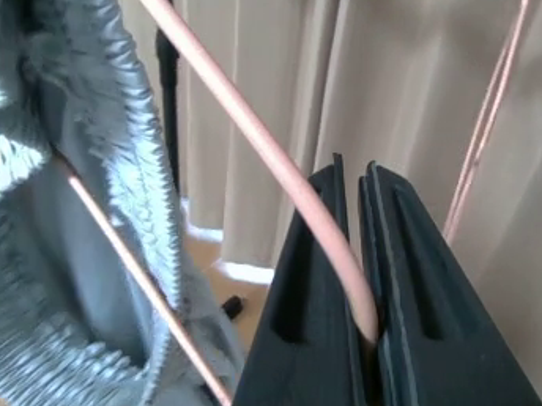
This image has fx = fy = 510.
Does the spot at 314,41 appear deeper in the image than the spot at 218,120?
no
Which is at a greater distance from the camera, the spot at 478,131 or the spot at 249,38?
The more distant is the spot at 249,38.
How much distance lies between the spot at 481,211 and the spot at 527,214, point to point? A rough figure will do.
Best guess: 72 mm.
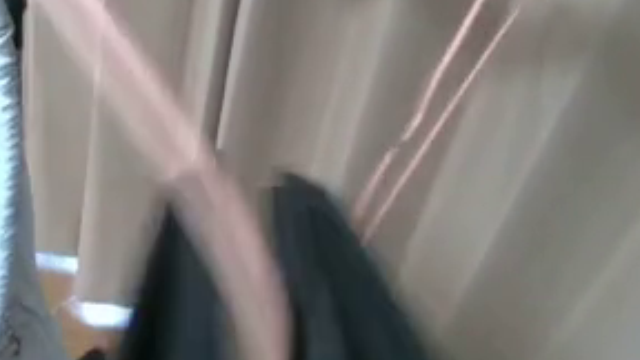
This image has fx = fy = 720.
Does the spot at 81,272 appear deeper in the image than the spot at 132,196?
yes
Which is at a greater distance from the camera, the spot at 163,25 or the spot at 474,92?
The more distant is the spot at 163,25.
How much distance lies between the spot at 258,152 and the spot at 474,92, point to point? A rough figure will do.
Best guess: 277 mm.
